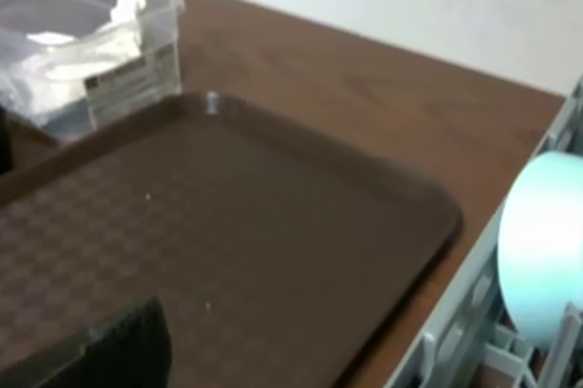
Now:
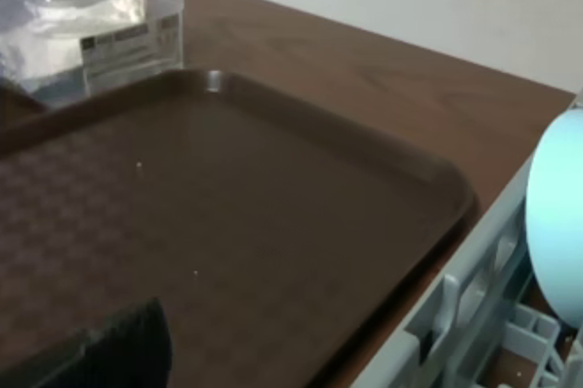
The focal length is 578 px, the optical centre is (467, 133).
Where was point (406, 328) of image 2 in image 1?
[392, 387]
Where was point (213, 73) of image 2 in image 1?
[210, 95]
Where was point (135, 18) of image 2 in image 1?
[133, 51]
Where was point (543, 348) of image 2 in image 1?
[518, 367]
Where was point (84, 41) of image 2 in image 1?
[87, 82]
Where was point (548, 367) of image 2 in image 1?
[522, 385]
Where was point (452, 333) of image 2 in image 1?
[435, 375]
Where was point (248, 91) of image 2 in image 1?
[244, 114]
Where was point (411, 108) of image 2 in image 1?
[400, 121]
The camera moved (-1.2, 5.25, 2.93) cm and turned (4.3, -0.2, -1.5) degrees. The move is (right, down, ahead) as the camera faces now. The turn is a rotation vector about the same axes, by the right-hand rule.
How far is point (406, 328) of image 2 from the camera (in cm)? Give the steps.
Same point in image 1: (392, 387)
Lens distortion: small
With the camera's turn undone = (392, 387) rotated by (-4.3, 0.2, 1.5) degrees = (384, 438)
Disparity in y = 438 − 328 = 110 px
Pixels from centre = 438 − 133 = 305 px
Depth = (focal length × move down − pixels from centre × move ahead) ÷ disparity = (578 × 5.25 − 305 × 2.93) ÷ 110 = (3034.5 − 893.65) ÷ 110 = 2140.85 ÷ 110 = 19.5 cm
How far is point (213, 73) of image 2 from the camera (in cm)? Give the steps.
Same point in image 1: (210, 95)
Lens distortion: small
With the camera's turn undone = (210, 95) rotated by (-4.3, 0.2, 1.5) degrees = (214, 132)
Disparity in y = 132 − 73 = 59 px
Pixels from centre = 132 − 133 = -1 px
Depth = (focal length × move down − pixels from centre × move ahead) ÷ disparity = (578 × 5.25 − (-1) × 2.93) ÷ 59 = (3034.5 − (-2.93)) ÷ 59 = 3037.43 ÷ 59 = 51.5 cm
